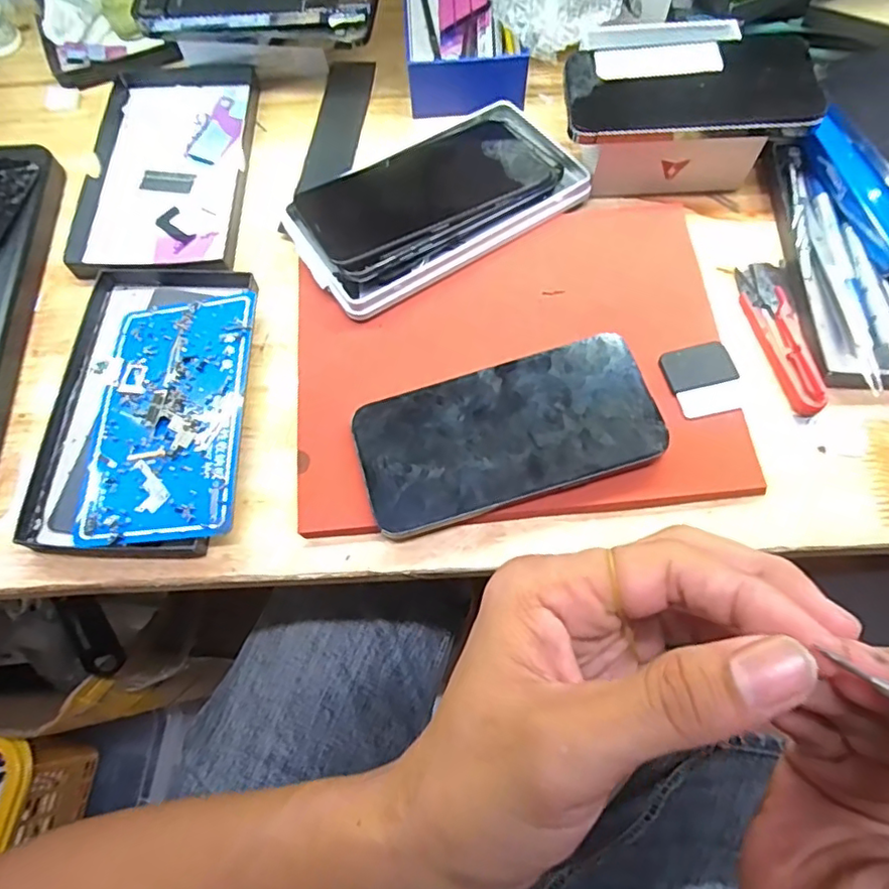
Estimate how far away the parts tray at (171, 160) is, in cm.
42.4
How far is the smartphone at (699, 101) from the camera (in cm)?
36.8
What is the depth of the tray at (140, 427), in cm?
34.3
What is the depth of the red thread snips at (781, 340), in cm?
35.7
